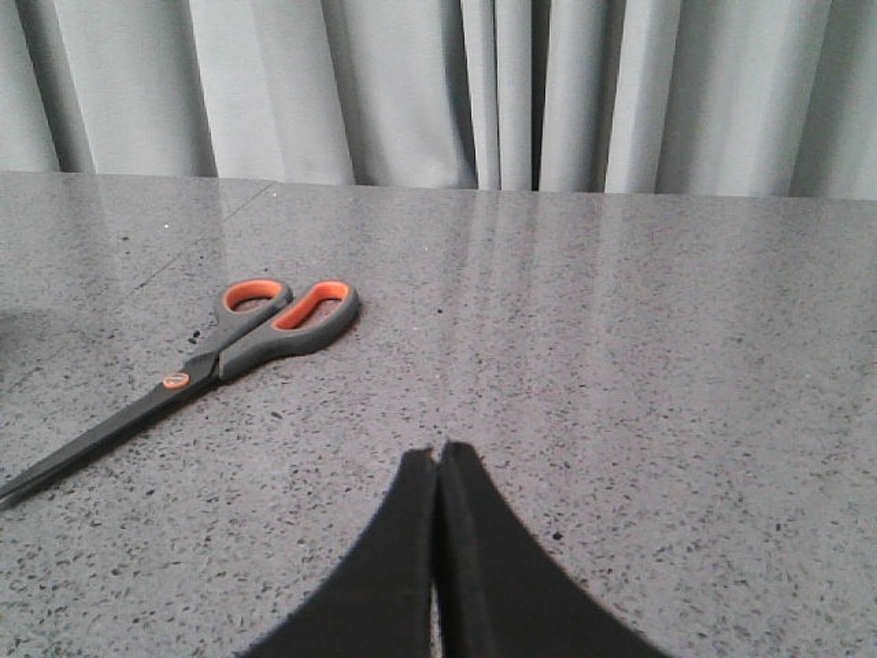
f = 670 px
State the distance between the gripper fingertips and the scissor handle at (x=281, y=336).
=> My estimate: 0.219 m.
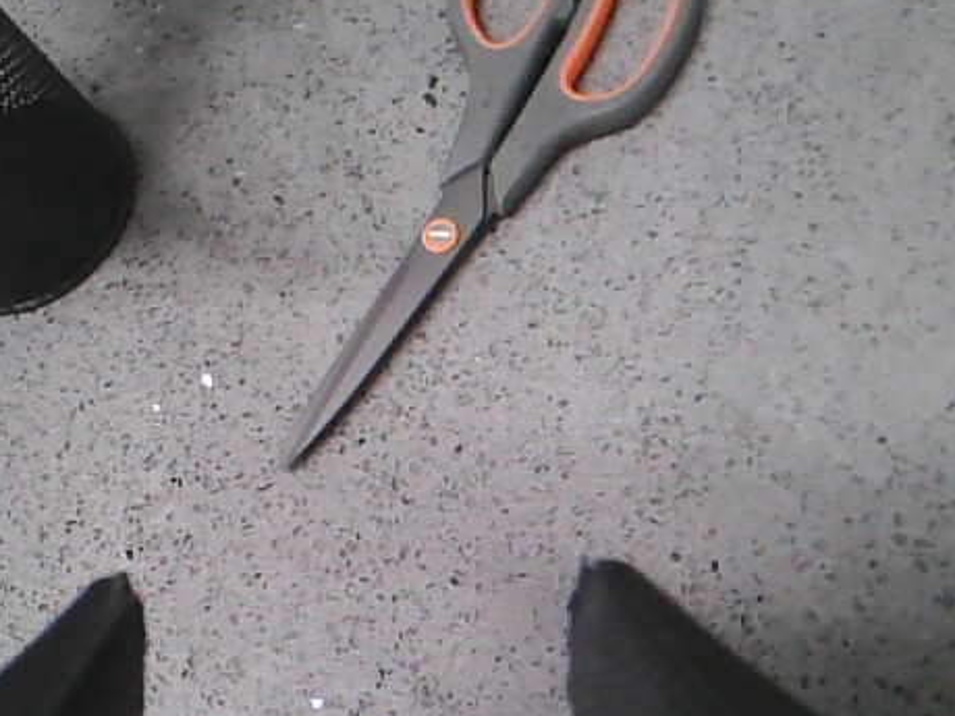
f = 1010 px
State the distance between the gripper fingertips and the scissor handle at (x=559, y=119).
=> My estimate: 0.208 m.
